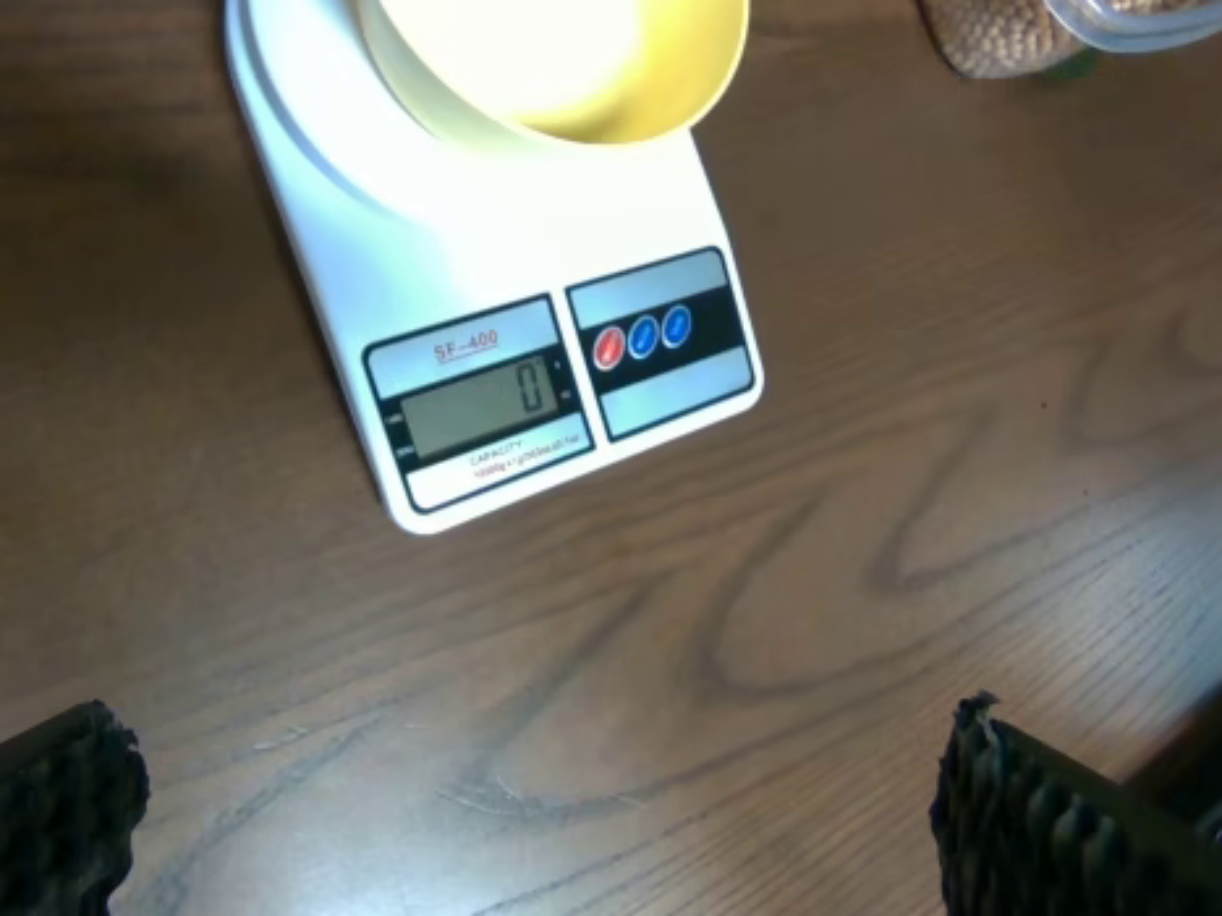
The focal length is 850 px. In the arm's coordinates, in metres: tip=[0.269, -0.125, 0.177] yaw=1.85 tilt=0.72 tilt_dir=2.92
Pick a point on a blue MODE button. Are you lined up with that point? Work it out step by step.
Blue MODE button: at (676, 323)
Spot straight below the gripper: (313, 661)
Offset right in the picture ~ 0.118 m
Offset up in the picture ~ 0.118 m
Picture right, in the arm's axes = (cos(yaw), sin(yaw)) = (cos(1.85), sin(1.85)) = (-0.276, 0.961)
Picture up, in the arm's axes = (-sin(yaw), cos(yaw)) = (-0.961, -0.276)
Move = offset right * picture right + offset up * picture up = 0.118 * (-0.276, 0.961) + 0.118 * (-0.961, -0.276) = (-0.146, 0.081) m
Goal = tip + move = (0.269, -0.125) + (-0.146, 0.081) = (0.123, -0.044) m
Distance to move = sqrt((-0.146)**2 + 0.081**2) = 0.167 m
Lined up (within 0.02 m)? 0.167 >= 0.02, so no
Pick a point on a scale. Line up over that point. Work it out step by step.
Scale: at (519, 270)
Spot straight below the gripper: (313, 661)
Offset right in the picture ~ 0.056 m
Offset up in the picture ~ 0.126 m
Picture right, in the arm's axes = (cos(yaw), sin(yaw)) = (cos(1.85), sin(1.85)) = (-0.276, 0.961)
Picture up, in the arm's axes = (-sin(yaw), cos(yaw)) = (-0.961, -0.276)
Move = offset right * picture right + offset up * picture up = 0.056 * (-0.276, 0.961) + 0.126 * (-0.961, -0.276) = (-0.137, 0.019) m
Goal = tip + move = (0.269, -0.125) + (-0.137, 0.019) = (0.132, -0.106) m
Distance to move = sqrt((-0.137)**2 + 0.019**2) = 0.138 m
Lined up before moving (within 0.02 m)? 0.138 >= 0.02, so no
